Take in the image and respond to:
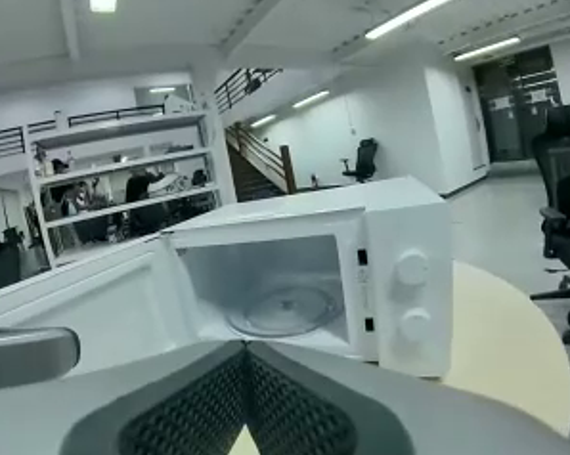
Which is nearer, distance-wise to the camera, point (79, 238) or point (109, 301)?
point (109, 301)

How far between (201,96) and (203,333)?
3.342m

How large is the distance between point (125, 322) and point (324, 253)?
1.499 ft

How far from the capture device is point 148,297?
0.444m

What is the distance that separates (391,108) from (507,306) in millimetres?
4970

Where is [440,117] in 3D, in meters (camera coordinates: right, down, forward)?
(2.733, -1.830, 4.541)

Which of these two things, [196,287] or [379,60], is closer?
[196,287]

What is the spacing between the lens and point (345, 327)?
18.75 inches

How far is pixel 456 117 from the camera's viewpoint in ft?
15.934

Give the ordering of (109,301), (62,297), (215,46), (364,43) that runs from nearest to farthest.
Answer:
(62,297)
(109,301)
(215,46)
(364,43)

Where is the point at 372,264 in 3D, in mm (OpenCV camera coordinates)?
(110, 48, 364)

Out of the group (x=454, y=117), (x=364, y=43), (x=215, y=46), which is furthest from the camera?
(x=454, y=117)

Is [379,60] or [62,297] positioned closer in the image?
[62,297]

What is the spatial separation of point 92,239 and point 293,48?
157.21 inches

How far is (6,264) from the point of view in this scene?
1239 mm

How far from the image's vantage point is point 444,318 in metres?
0.341

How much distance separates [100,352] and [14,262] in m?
1.617

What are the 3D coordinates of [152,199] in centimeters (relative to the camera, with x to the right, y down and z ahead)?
(-141.0, -28.0, 285.6)

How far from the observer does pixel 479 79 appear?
5.042 m

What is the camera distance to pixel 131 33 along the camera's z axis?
2484 millimetres

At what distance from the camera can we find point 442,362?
357mm

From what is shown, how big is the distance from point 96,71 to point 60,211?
1.683 m

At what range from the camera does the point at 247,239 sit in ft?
1.426
